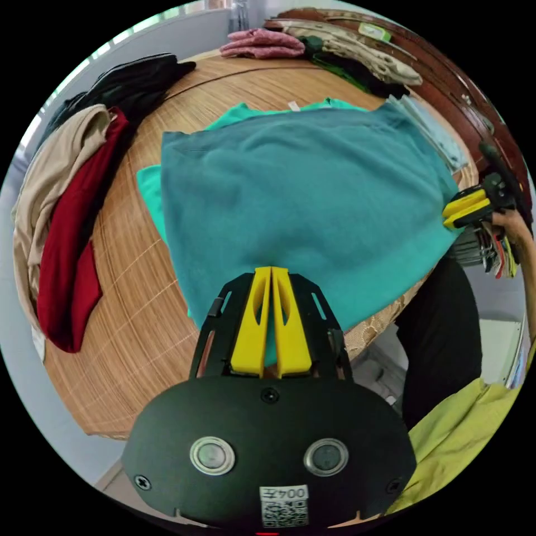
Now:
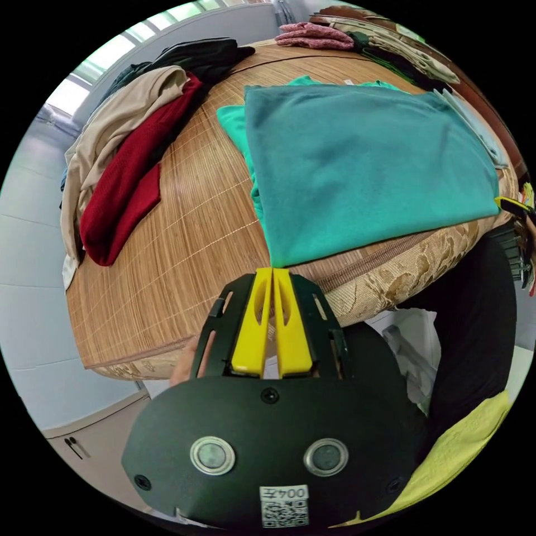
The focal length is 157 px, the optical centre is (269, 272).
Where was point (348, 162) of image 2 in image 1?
[287, 258]
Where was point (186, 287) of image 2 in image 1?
[158, 386]
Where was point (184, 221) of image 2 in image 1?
[133, 324]
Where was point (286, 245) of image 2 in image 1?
hidden
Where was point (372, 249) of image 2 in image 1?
hidden
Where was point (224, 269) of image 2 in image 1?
[186, 374]
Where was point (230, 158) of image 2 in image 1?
[158, 245]
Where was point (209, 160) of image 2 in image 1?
[138, 245]
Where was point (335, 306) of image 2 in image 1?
hidden
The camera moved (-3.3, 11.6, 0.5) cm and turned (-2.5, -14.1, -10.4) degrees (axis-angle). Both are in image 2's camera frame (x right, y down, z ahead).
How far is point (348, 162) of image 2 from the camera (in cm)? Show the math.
Same point in image 1: (287, 258)
Lens distortion: too large to triangulate
Estimated depth ≈ 14.4 cm
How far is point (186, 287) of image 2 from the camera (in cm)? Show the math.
Same point in image 1: (158, 386)
Lens distortion: too large to triangulate
Estimated depth ≈ 20.6 cm
